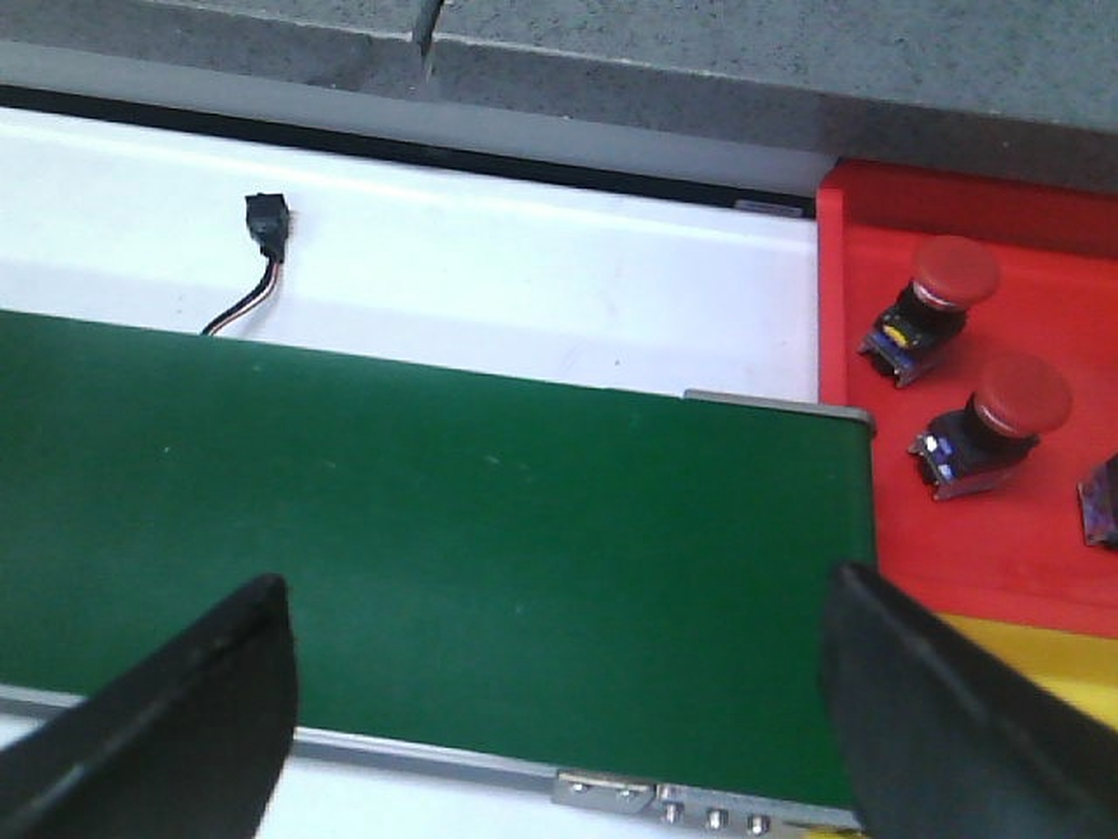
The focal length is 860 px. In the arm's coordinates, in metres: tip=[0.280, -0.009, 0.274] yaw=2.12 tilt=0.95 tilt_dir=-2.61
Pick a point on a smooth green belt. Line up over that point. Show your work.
Smooth green belt: pixel (439, 544)
Going straight down, the gripper lands at: (564, 832)
Error right in the picture ~ -0.044 m
Error up in the picture ~ 0.095 m
Picture right, in the arm's axes = (cos(yaw), sin(yaw)) = (cos(2.12), sin(2.12)) = (-0.522, 0.853)
Picture up, in the arm's axes = (-sin(yaw), cos(yaw)) = (-0.853, -0.522)
Move = error right * picture right + error up * picture up = -0.044 * (-0.522, 0.853) + 0.095 * (-0.853, -0.522) = (-0.058, -0.087) m
Goal = tip + move = (0.280, -0.009) + (-0.058, -0.087) = (0.222, -0.096) m
Distance to move = sqrt((-0.058)**2 + (-0.087)**2) = 0.105 m
Lined up before moving (within 0.02 m)? 0.105 >= 0.02, so no
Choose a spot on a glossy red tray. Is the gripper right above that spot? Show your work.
Glossy red tray: pixel (944, 556)
Going straight down, the gripper lands at: (564, 832)
Error right in the picture ~ 0.175 m
Error up in the picture ~ 0.117 m
Picture right, in the arm's axes = (cos(yaw), sin(yaw)) = (cos(2.12), sin(2.12)) = (-0.522, 0.853)
Picture up, in the arm's axes = (-sin(yaw), cos(yaw)) = (-0.853, -0.522)
Move = error right * picture right + error up * picture up = 0.175 * (-0.522, 0.853) + 0.117 * (-0.853, -0.522) = (-0.191, 0.088) m
Goal = tip + move = (0.280, -0.009) + (-0.191, 0.088) = (0.089, 0.079) m
Distance to move = sqrt((-0.191)**2 + 0.088**2) = 0.210 m
Lined up (within 0.02 m)? 0.210 >= 0.02, so no
